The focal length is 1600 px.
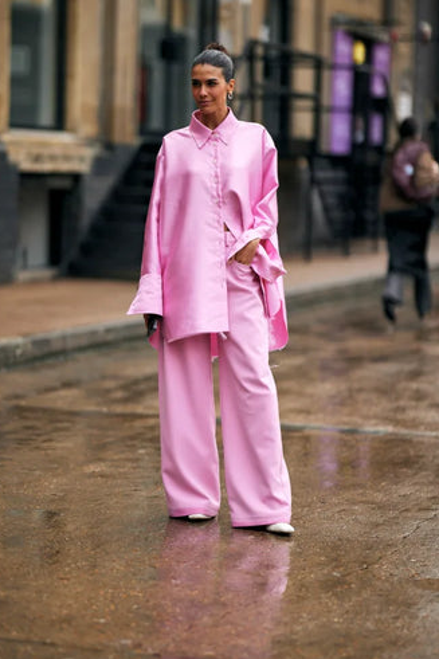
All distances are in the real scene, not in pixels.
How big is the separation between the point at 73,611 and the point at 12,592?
310 mm

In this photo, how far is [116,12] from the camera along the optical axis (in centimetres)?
1850

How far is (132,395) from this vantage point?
9.93 metres

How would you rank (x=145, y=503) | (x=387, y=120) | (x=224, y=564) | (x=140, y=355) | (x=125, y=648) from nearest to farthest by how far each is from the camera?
1. (x=125, y=648)
2. (x=224, y=564)
3. (x=145, y=503)
4. (x=140, y=355)
5. (x=387, y=120)

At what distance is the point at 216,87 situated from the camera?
607 centimetres

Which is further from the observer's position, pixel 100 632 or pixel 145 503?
pixel 145 503

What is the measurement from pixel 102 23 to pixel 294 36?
635 centimetres

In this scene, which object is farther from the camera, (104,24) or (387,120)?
(387,120)

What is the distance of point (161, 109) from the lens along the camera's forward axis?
20733mm

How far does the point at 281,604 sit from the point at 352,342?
814 cm

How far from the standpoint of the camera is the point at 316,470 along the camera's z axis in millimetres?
7478

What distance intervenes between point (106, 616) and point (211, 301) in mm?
1545

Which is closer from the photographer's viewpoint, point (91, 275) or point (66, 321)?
point (66, 321)

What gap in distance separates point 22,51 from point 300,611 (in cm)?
1320

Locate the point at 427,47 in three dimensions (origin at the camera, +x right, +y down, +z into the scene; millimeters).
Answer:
(4184, -5668, 32259)

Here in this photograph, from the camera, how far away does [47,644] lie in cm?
458

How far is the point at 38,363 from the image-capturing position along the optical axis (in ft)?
37.7

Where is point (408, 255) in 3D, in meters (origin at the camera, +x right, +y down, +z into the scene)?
(1.66, -0.65, 14.09)

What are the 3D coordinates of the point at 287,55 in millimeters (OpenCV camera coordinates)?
(991, -3963, 23212)

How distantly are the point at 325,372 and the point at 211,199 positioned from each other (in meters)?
5.23

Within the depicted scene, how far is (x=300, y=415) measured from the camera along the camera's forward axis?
917cm

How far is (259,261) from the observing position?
20.1 feet

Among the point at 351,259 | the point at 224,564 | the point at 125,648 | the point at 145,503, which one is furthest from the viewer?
the point at 351,259
